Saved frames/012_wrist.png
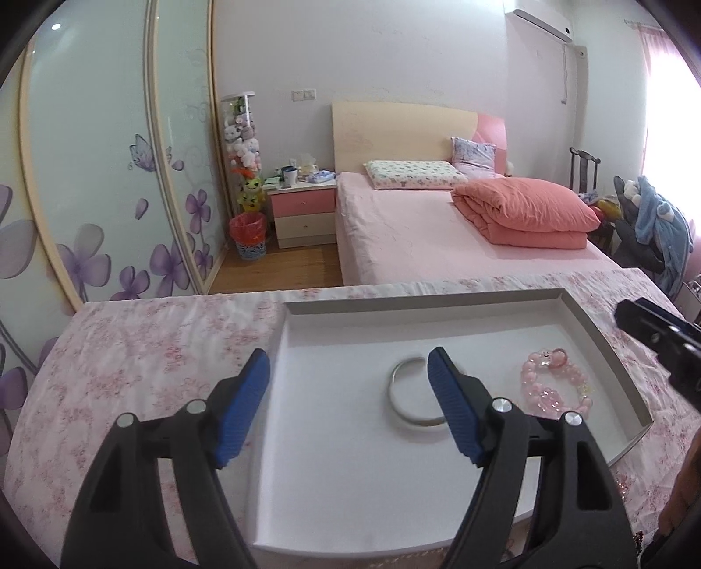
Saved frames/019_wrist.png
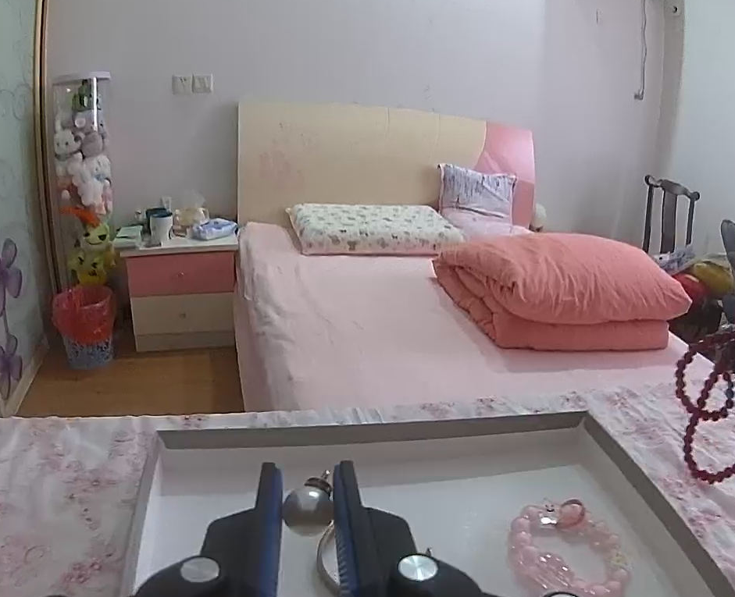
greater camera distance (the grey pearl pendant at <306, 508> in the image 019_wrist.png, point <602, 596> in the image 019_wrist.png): Point <602, 596> in the image 019_wrist.png.
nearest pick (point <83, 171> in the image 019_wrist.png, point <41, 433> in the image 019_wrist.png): Point <41, 433> in the image 019_wrist.png.
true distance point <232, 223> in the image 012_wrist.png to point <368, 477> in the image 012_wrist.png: 1896 mm.
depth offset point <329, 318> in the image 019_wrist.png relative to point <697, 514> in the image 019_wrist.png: 998 mm.
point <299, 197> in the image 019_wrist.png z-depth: 2103 mm.
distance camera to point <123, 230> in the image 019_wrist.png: 1818 mm.
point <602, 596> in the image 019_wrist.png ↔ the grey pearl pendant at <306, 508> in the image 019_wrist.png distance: 213 mm.
